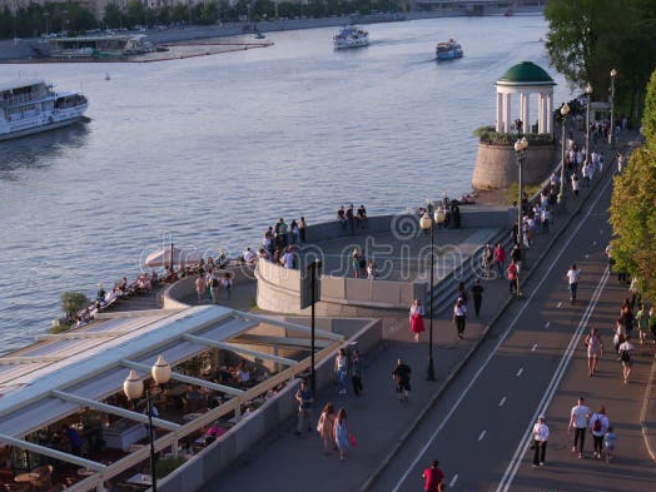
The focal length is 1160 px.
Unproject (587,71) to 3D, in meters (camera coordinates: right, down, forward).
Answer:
(15.48, -10.37, 69.23)

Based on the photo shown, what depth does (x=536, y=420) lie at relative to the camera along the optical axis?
2149 centimetres

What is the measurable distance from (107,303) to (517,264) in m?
13.6

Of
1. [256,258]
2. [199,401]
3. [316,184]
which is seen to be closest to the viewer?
[199,401]

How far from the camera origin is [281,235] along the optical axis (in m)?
35.7

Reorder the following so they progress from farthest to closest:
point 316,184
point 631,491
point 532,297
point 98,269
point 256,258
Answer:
1. point 316,184
2. point 98,269
3. point 256,258
4. point 532,297
5. point 631,491

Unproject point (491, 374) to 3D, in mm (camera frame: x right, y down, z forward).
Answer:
(3398, 2682, 24176)

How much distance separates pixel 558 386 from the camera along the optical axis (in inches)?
916

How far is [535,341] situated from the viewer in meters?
26.5

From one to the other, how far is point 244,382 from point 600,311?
387 inches

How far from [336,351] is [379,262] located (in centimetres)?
945

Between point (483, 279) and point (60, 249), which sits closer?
point (483, 279)

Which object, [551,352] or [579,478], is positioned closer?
[579,478]

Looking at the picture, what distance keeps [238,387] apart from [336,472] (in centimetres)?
495

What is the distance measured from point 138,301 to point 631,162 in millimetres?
16361

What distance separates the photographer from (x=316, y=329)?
26.3 m

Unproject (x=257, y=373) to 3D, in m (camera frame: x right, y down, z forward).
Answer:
(-1.51, 2.73, 24.80)

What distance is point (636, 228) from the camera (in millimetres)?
25124

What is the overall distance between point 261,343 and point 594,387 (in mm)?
7381

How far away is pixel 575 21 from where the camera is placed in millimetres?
69354

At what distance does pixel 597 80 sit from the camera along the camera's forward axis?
225 feet

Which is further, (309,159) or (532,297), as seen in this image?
(309,159)

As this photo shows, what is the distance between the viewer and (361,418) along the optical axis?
21.8m
